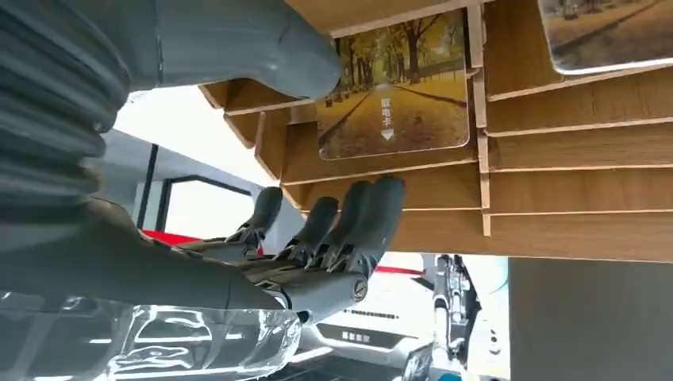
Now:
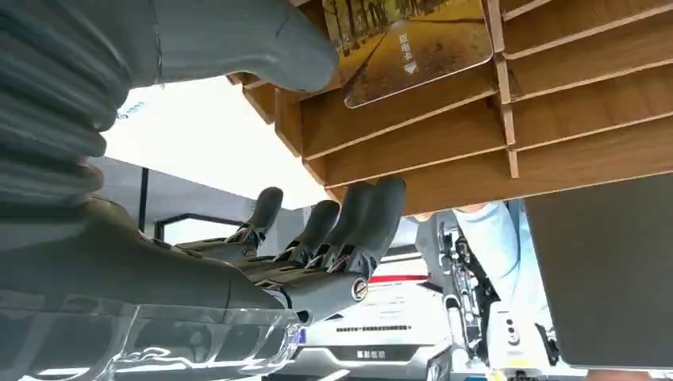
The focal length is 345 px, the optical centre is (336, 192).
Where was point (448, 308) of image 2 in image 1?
[436, 307]
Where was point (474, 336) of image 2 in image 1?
[459, 335]
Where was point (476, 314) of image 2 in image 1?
[463, 316]
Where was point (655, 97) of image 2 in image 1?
[634, 191]
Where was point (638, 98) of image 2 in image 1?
[618, 188]
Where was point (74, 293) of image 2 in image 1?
on the gripper
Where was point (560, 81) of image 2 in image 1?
[539, 164]
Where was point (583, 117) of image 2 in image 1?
[561, 196]
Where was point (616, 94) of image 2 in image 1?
[597, 180]
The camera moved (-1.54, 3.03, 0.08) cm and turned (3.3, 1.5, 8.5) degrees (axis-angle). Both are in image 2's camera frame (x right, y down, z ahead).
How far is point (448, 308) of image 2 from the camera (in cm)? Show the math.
Same point in image 1: (436, 307)
Lens distortion: small
Corrected for the turn = (436, 307) rotated by (-3.3, -1.5, -8.5) degrees = (446, 313)
Parallax in y = 313 - 308 = 5 px, too small to triangulate
Depth by eye ≈ 199.4 cm
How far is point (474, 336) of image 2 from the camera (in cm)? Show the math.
Same point in image 1: (459, 335)
Lens distortion: small
Corrected for the turn = (459, 335) rotated by (-3.3, -1.5, -8.5) degrees = (473, 338)
Parallax in y = 338 - 336 = 2 px, too small to triangulate
Depth by eye ≈ 188.7 cm
